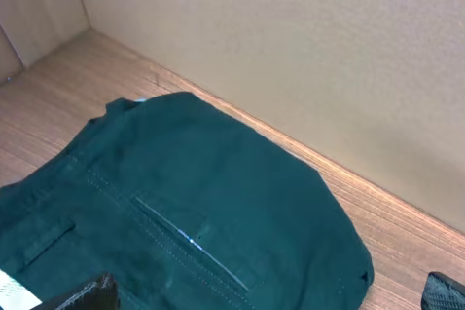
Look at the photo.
Q: Align with the garment at pixel (171, 203): left or right?
A: left
